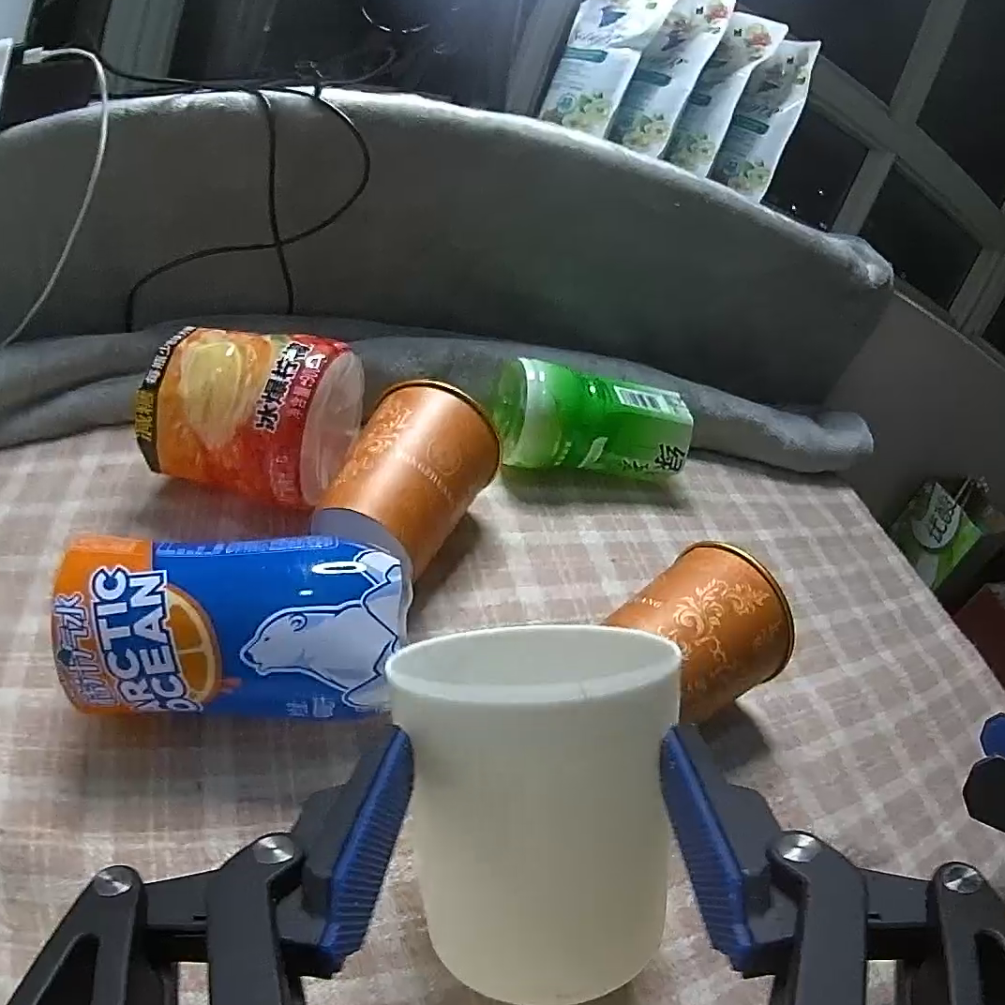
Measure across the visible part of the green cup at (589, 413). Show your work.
Real size ≈ 5.9 cm
Opposite edges: (585, 471), (593, 373)
Size in the image = √((593 − 585)² + (471 − 373)²) = 98 px
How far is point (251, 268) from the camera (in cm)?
27.1
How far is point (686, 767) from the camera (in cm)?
10.3
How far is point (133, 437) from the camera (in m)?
0.264
